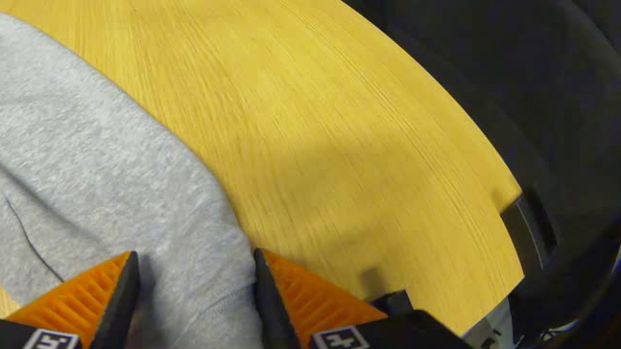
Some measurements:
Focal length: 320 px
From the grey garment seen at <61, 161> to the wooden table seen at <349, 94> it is 8.5in.
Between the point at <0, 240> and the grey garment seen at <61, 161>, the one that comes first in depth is the point at <0, 240>.
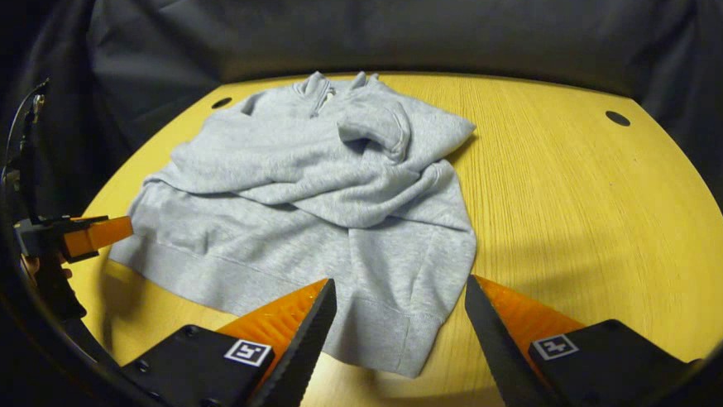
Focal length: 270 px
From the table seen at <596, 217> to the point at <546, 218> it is 2.5in.
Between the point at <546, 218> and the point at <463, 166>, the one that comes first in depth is the point at <546, 218>.
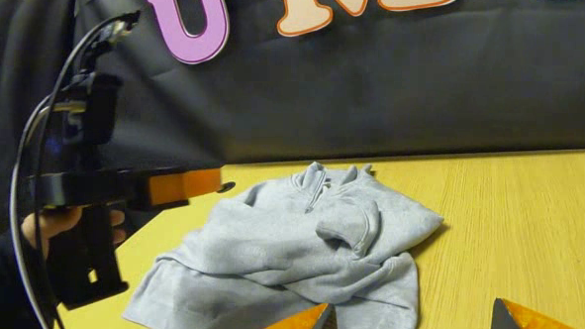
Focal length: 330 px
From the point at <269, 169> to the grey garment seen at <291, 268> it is 19.3in.
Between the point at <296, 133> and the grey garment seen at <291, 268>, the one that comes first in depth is the grey garment seen at <291, 268>.
